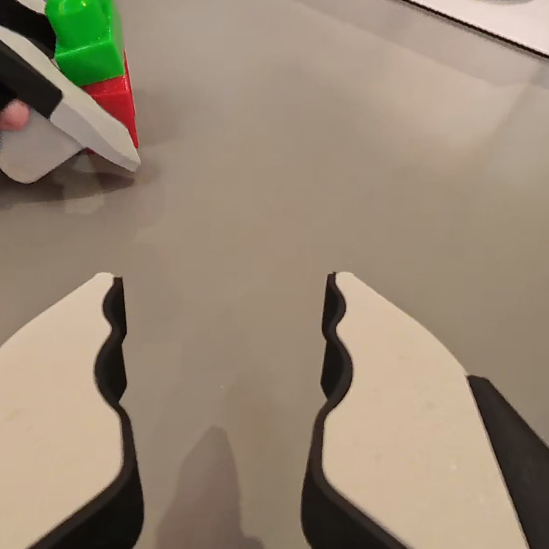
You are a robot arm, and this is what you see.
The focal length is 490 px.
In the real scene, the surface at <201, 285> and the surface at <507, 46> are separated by 32.5 centimetres, point to point.
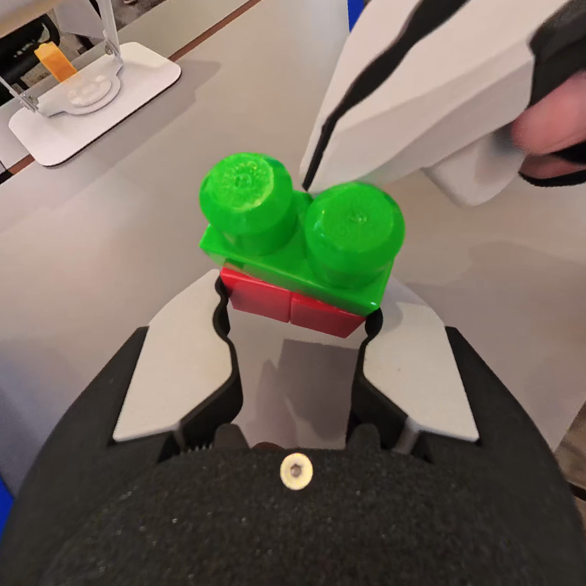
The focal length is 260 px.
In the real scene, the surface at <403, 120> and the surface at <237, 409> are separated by 8.8 centimetres, point to point.
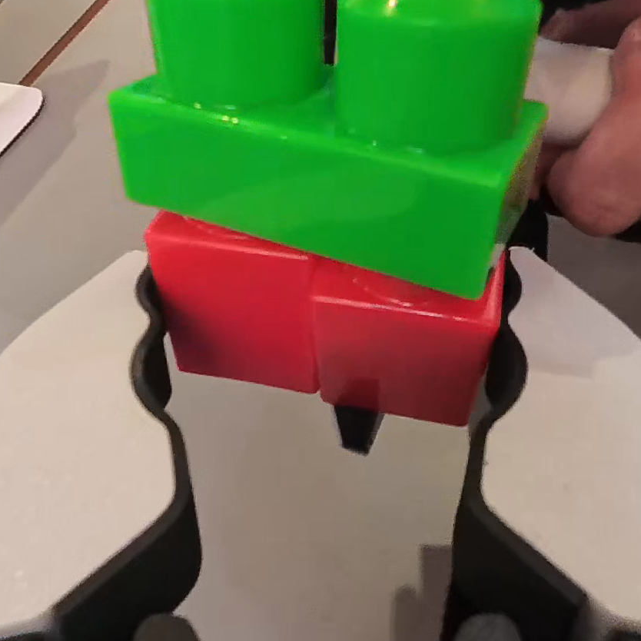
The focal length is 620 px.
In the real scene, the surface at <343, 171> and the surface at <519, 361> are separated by 4.0 centimetres, point to point.
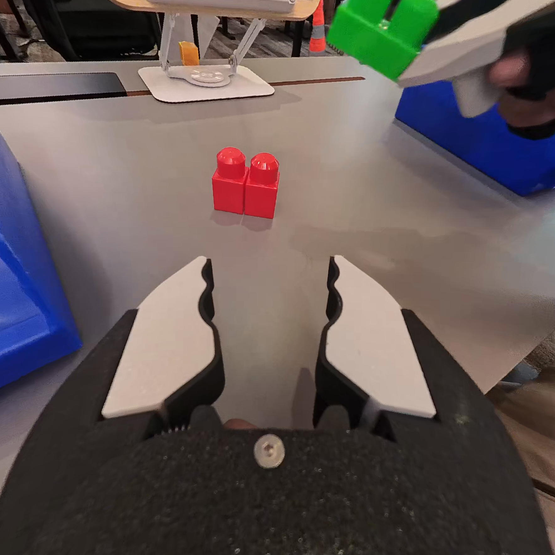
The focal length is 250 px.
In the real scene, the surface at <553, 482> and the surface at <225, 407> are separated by 24.4 centimetres, point to point.
